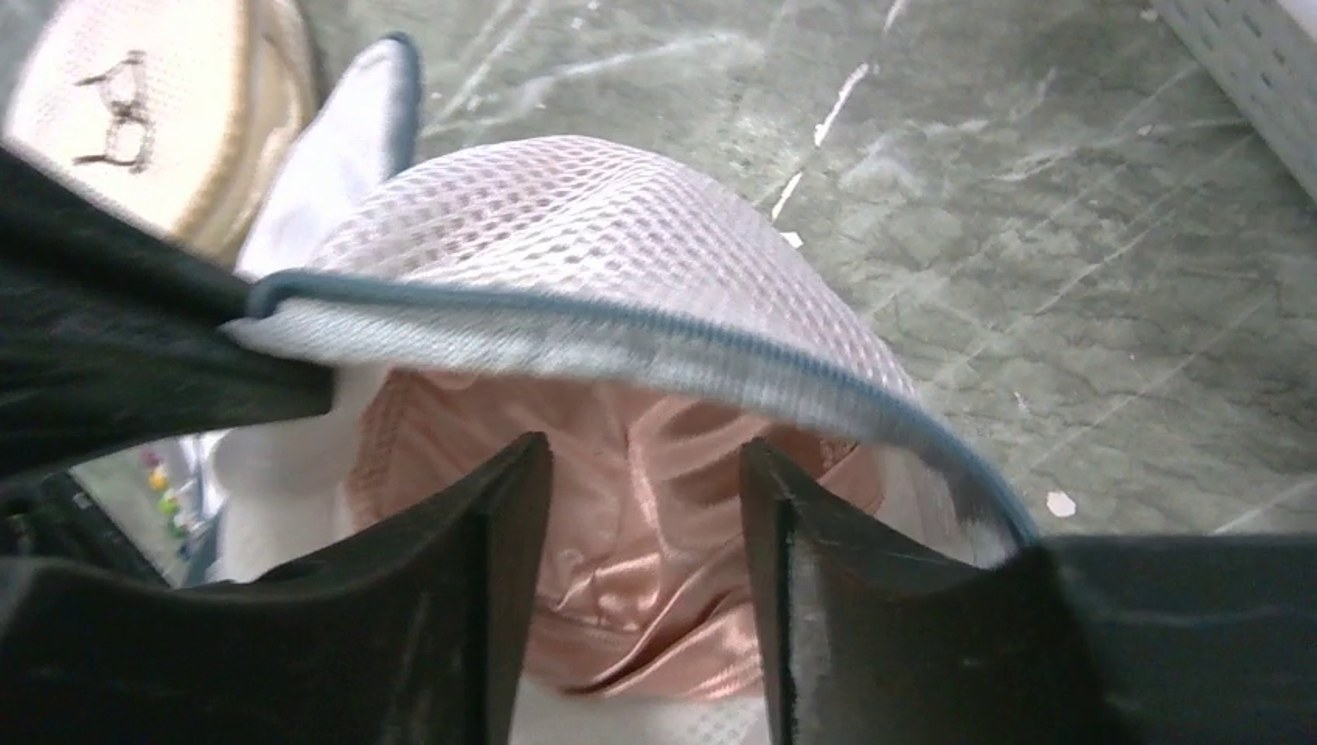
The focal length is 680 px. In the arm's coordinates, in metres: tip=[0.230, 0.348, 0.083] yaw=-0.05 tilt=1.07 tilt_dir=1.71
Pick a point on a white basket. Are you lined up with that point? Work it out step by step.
White basket: at (1250, 38)
Spot straight below the gripper: (686, 458)
Error right in the image ≈ 0.132 m
Error up in the image ≈ 0.090 m
Image right, in the arm's axes = (cos(yaw), sin(yaw)) = (cos(-0.05), sin(-0.05)) = (0.999, -0.050)
Image up, in the arm's axes = (-sin(yaw), cos(yaw)) = (0.050, 0.999)
Move = error right × image right + error up × image up = 0.132 × (0.999, -0.050) + 0.090 × (0.050, 0.999) = (0.136, 0.083) m
Goal = tip + move = (0.230, 0.348) + (0.136, 0.083) = (0.366, 0.431) m
Length of the move = √(0.136² + 0.083²) = 0.159 m
Lined up (within 0.02 m)? 0.159 ≥ 0.02, so no
